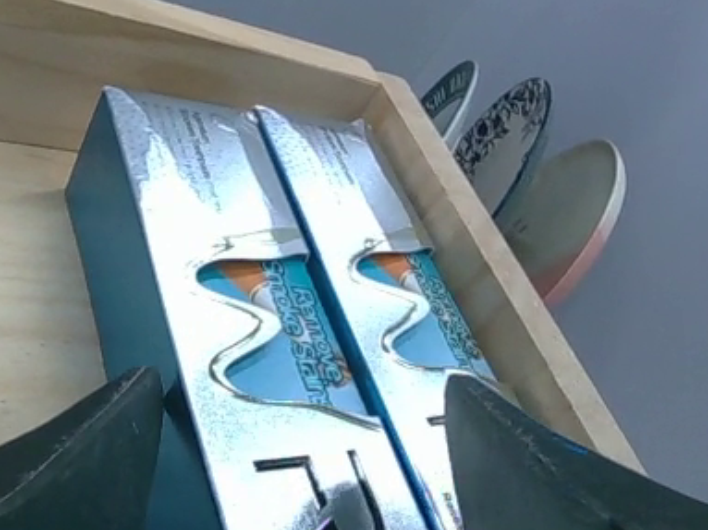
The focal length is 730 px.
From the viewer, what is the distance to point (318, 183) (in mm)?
209

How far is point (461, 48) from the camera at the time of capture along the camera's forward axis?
2.652ft

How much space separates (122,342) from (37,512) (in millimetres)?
91

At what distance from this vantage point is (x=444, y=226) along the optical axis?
0.224 m

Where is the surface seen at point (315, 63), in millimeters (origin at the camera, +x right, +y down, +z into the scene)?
(-13, -65, 237)

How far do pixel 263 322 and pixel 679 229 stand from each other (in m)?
0.641

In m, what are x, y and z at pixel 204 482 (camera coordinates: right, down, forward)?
(-0.028, 0.041, 0.133)

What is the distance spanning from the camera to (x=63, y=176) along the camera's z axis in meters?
0.215

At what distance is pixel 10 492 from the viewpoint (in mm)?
80

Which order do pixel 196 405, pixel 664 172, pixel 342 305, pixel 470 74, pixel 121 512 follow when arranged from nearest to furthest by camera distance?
pixel 121 512
pixel 196 405
pixel 342 305
pixel 470 74
pixel 664 172

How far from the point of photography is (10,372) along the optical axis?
0.165m

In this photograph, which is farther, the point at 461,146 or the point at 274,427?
the point at 461,146

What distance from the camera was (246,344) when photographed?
15.7 cm

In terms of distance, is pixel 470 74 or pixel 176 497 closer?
pixel 176 497

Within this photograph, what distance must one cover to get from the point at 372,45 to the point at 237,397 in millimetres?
670

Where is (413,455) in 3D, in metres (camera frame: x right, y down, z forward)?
(0.013, 0.042, 0.160)

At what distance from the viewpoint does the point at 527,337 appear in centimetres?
19.8

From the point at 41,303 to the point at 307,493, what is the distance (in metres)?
0.090

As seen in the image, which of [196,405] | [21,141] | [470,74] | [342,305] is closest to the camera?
[196,405]

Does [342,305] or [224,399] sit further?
[342,305]

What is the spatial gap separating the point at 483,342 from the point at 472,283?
0.018 meters

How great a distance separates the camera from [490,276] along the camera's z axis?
21.0 cm

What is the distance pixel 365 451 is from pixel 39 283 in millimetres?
97
